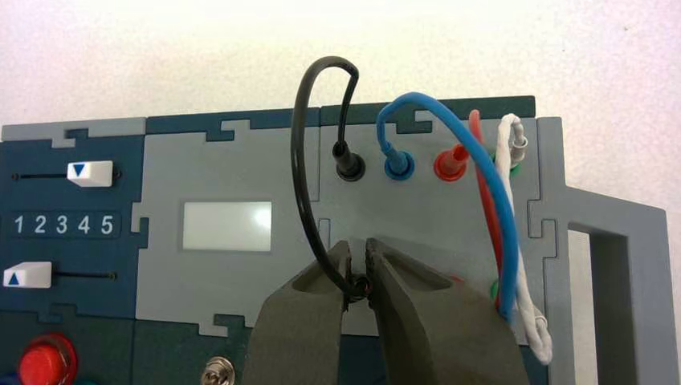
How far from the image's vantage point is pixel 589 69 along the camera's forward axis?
0.234 metres

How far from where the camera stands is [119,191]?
0.188 m

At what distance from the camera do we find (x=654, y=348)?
0.137m

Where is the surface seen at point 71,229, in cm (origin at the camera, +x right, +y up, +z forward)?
(-15.1, -2.2, 19.0)

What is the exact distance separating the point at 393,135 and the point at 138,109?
0.238 meters

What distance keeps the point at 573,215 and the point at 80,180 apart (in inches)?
9.45

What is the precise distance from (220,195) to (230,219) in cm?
1.4

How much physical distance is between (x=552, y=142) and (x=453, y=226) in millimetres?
58

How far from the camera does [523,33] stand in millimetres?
243

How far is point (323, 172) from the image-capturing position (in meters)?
0.170

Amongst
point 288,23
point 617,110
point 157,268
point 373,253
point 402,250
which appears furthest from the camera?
point 288,23

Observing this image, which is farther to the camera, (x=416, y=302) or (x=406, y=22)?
(x=406, y=22)

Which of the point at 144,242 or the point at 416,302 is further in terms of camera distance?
the point at 144,242

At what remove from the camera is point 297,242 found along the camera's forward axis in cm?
16.9

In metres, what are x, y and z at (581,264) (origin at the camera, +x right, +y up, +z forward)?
(0.159, -0.048, 0.222)

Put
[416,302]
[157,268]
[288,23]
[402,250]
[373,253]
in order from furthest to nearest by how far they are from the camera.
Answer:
1. [288,23]
2. [157,268]
3. [402,250]
4. [373,253]
5. [416,302]

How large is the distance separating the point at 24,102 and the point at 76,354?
261 millimetres

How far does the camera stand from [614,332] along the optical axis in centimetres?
14.7

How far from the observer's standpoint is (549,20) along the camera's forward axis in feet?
0.791

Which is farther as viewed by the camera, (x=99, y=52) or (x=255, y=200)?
(x=99, y=52)

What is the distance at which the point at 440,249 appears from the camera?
0.514 ft

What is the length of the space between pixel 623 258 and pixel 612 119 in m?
0.130

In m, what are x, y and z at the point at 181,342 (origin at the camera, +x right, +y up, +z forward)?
(-0.080, -0.078, 0.174)
